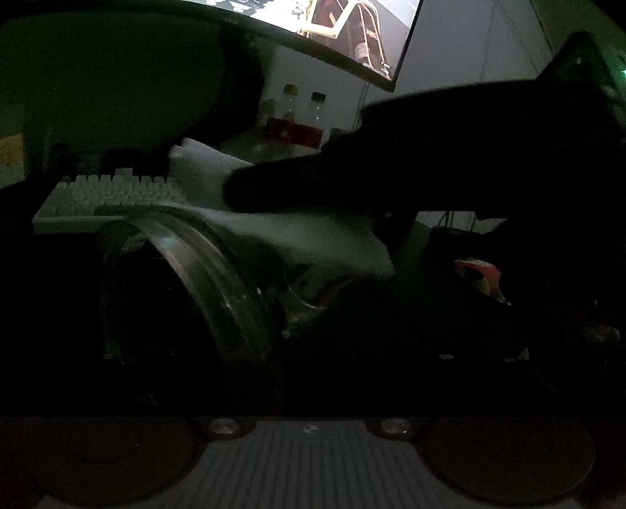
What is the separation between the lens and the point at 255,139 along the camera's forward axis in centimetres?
58.1

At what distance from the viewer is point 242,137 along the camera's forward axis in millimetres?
564

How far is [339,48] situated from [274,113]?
27.8 cm

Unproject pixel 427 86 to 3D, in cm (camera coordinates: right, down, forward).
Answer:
(36.8, -57.1, 74.1)

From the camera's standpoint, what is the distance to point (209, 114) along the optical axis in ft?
1.633

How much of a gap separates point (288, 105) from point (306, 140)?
88 millimetres

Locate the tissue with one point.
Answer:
(297, 231)

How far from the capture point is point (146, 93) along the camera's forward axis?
41.1cm

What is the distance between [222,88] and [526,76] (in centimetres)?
158.9

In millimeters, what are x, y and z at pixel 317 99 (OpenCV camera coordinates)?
(14, -358, 549)

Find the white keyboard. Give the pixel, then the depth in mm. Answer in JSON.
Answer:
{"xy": [110, 196], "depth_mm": 274}

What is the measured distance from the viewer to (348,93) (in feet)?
2.083

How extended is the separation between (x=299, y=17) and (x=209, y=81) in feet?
0.877

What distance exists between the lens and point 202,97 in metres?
0.472

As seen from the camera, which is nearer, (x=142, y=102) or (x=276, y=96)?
(x=142, y=102)

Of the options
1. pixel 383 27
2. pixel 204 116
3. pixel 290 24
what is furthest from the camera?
pixel 204 116

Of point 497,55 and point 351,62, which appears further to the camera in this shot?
point 497,55

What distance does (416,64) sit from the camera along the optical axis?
2.234ft

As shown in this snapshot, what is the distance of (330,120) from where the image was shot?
650mm

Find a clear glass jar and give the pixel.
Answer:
(219, 282)
